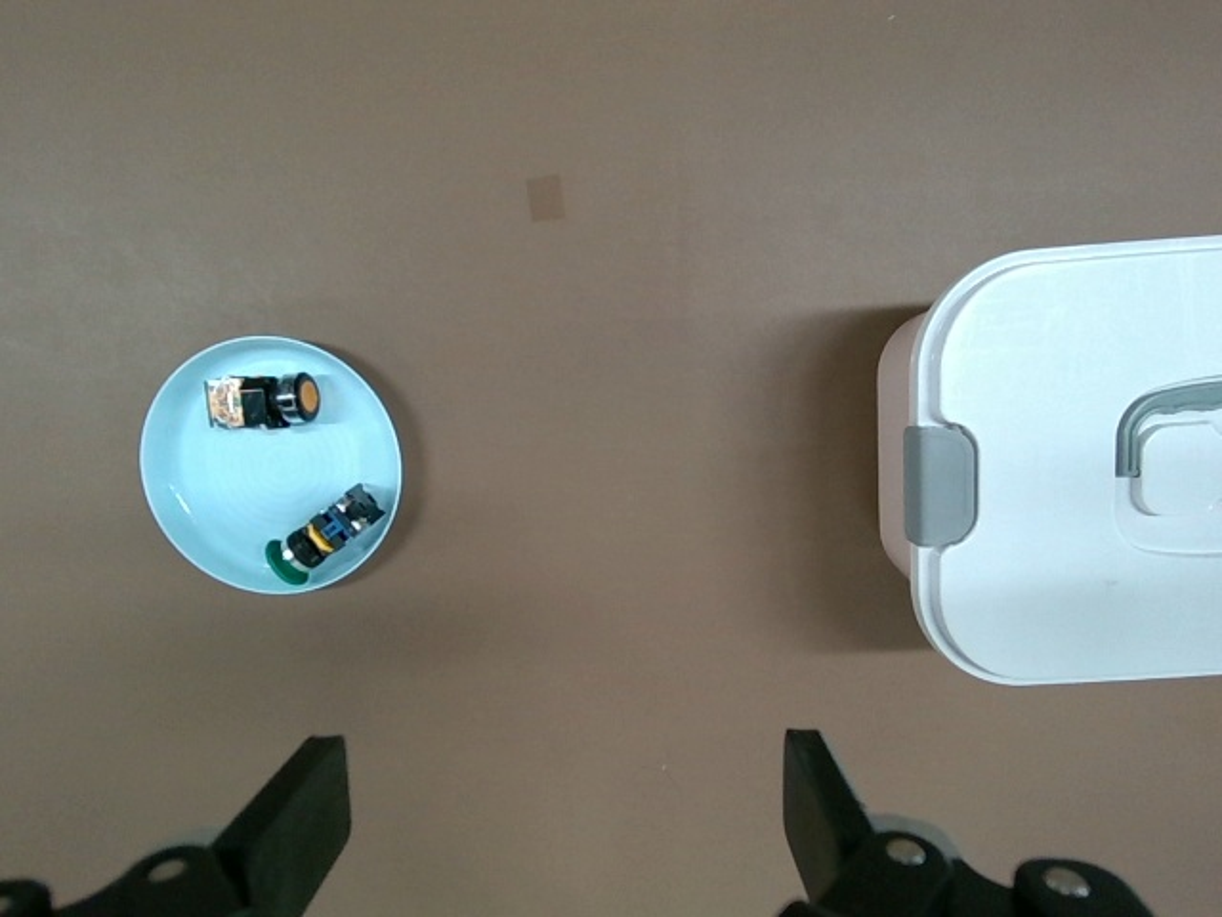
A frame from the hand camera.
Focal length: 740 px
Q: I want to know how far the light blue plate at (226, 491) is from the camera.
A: 54.0 centimeters or so.
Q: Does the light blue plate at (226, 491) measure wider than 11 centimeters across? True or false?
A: True
